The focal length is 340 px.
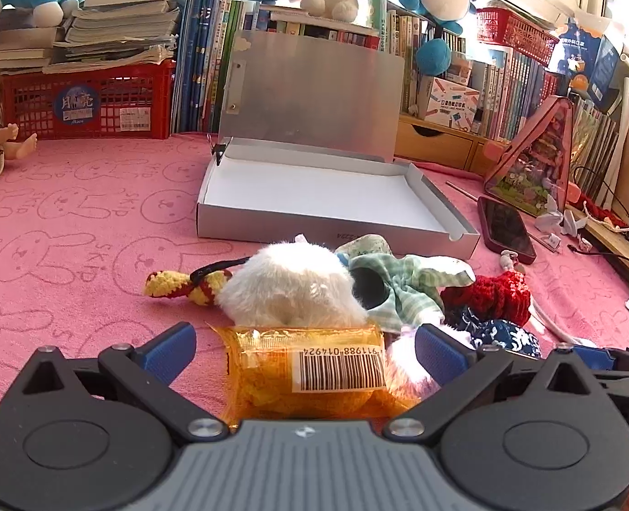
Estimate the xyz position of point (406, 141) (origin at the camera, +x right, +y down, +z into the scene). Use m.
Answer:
(0.185, -0.226, 0.638)

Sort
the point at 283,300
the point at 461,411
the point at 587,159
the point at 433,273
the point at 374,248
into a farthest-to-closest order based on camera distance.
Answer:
1. the point at 587,159
2. the point at 374,248
3. the point at 433,273
4. the point at 283,300
5. the point at 461,411

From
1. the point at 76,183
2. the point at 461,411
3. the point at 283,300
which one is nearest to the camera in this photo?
the point at 461,411

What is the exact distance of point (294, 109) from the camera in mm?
556

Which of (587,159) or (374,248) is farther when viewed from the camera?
(587,159)

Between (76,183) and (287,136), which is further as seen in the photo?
(287,136)

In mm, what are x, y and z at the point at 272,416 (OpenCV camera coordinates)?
(-21, 80, 155)

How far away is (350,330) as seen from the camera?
0.183m

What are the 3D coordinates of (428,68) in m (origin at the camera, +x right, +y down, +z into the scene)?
(0.230, -0.372, 0.583)

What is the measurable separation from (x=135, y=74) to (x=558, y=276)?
0.733 meters

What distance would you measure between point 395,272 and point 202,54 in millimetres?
493

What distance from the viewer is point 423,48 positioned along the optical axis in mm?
563

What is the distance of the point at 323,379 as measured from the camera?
6.18 inches

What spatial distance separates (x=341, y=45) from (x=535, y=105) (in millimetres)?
519

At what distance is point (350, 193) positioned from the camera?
0.450 metres

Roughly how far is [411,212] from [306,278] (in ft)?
0.896

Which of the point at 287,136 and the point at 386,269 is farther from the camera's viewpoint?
the point at 287,136

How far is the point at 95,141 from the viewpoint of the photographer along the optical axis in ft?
1.599

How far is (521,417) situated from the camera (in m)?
0.057

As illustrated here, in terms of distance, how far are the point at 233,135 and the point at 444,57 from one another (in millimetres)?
438

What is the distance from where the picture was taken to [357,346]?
17.2cm

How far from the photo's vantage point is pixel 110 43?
399 mm

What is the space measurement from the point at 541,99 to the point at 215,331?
882 millimetres
